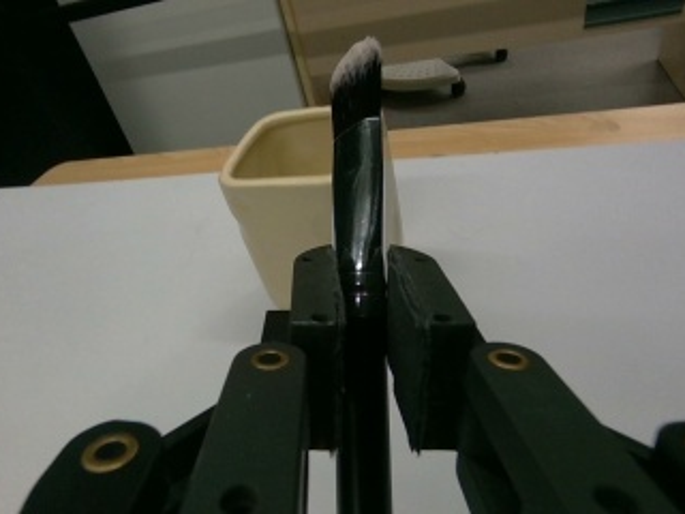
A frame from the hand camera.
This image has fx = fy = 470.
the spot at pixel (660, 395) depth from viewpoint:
22 centimetres
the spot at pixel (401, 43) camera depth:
138 centimetres
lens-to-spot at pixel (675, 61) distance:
160 centimetres
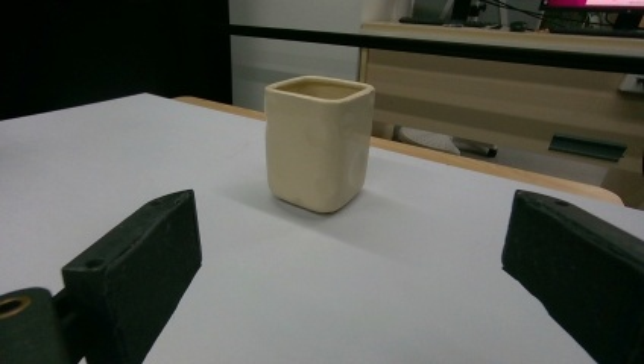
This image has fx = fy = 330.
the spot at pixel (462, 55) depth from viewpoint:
101 centimetres
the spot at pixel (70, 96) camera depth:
120 centimetres
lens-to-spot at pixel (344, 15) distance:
140 centimetres
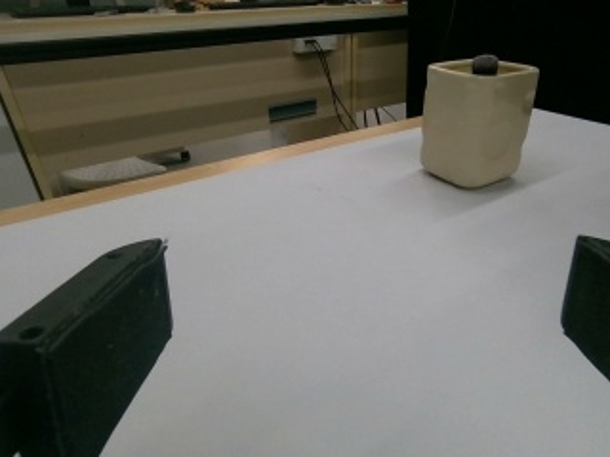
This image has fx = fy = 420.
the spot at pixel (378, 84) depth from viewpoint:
180 centimetres
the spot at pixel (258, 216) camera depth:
37 centimetres
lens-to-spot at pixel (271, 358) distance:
23 centimetres
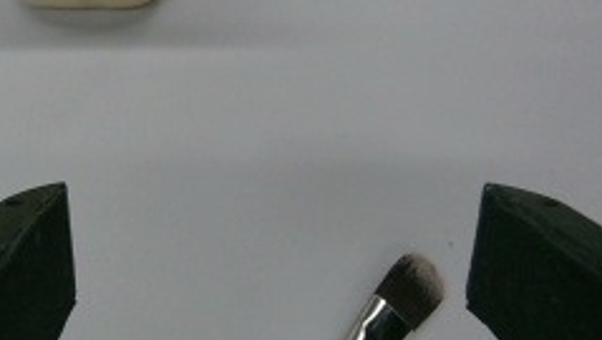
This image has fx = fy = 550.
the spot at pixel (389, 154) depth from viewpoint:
23 centimetres
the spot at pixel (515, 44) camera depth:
25 centimetres
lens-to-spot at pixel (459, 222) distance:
21 centimetres
